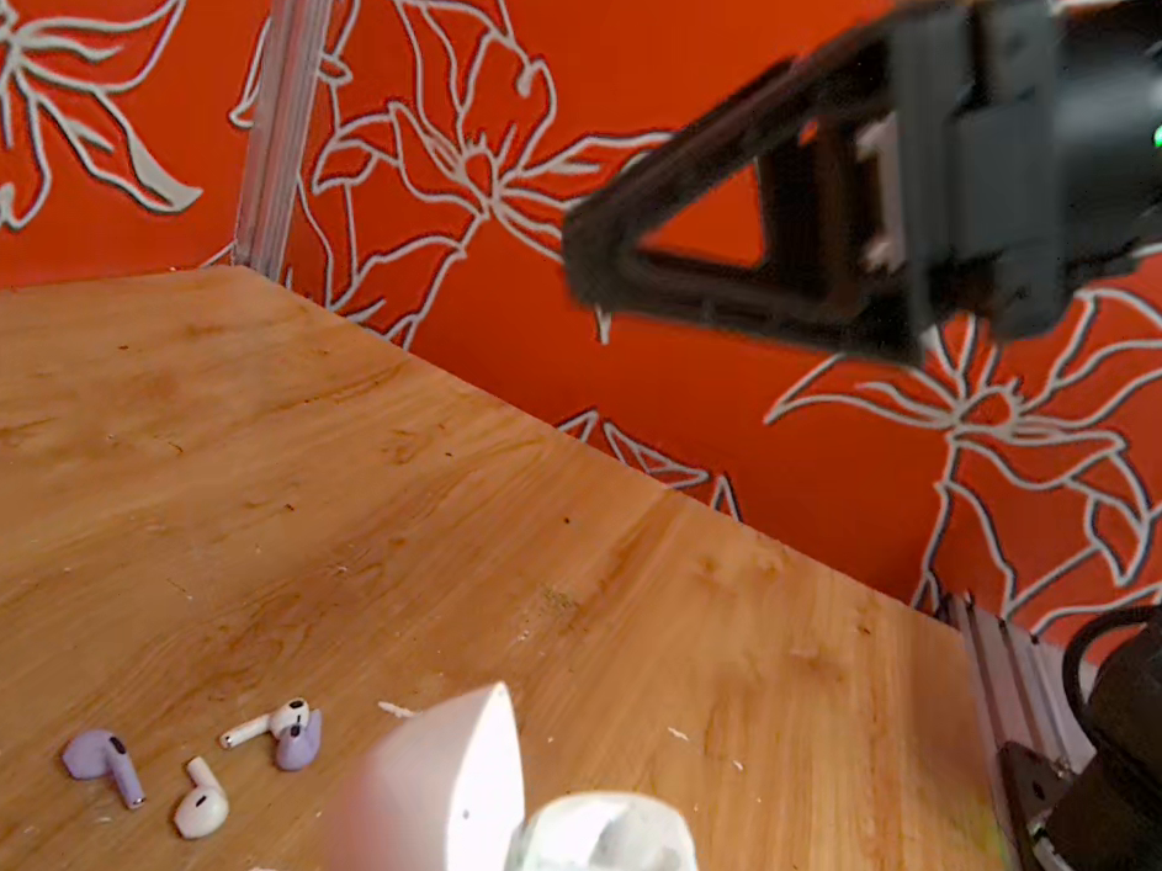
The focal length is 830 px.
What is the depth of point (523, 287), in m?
0.777
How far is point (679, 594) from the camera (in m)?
0.554
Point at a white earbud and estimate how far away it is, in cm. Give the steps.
Pixel: (288, 721)
Endpoints: (229, 748), (310, 709)
Size in the image = √((310 − 229)² + (748 − 709)²) = 90 px
Physical size ≈ 3.3 cm
Depth = focal length × physical size / size in the image = 830 × 3.3 / 90 = 30.4 cm
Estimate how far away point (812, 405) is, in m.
0.729
